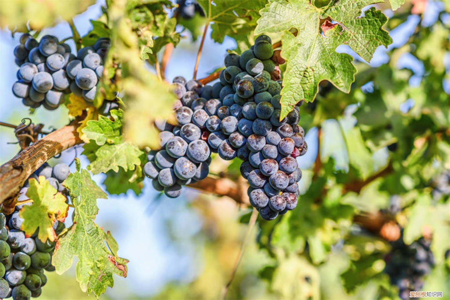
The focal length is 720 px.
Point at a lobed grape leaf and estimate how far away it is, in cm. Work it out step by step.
Pixel: (88, 239)
Opposite edges: (77, 164), (97, 296)
Size in pixels = √((97 - 77)² + (296 - 164)²) = 134 px
Actual size ≈ 9.5 cm
Depth = focal length · actual size / size in pixels = 720 · 9.5 / 134 = 51.0 cm
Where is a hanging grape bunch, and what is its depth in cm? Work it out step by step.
Pixel: (235, 132)
Opposite edges: (179, 77), (296, 203)
Size in pixels = √((296 - 179)² + (203 - 77)²) = 172 px
Actual size ≈ 12.3 cm
Depth = focal length · actual size / size in pixels = 720 · 12.3 / 172 = 51.5 cm
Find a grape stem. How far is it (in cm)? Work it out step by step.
Pixel: (200, 49)
Opposite edges: (194, 79), (208, 22)
Size in pixels = √((208 - 194)² + (79 - 22)²) = 59 px
Actual size ≈ 4.9 cm
Depth = focal length · actual size / size in pixels = 720 · 4.9 / 59 = 59.8 cm
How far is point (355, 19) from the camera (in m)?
0.495
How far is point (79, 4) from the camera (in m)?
0.512
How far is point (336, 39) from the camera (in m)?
0.495
